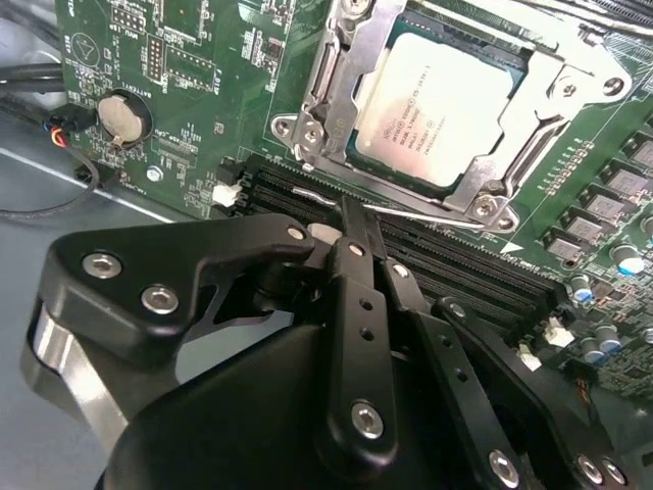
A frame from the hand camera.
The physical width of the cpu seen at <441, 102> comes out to 0.045 meters.
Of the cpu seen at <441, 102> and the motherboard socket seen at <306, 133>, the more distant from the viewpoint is the motherboard socket.
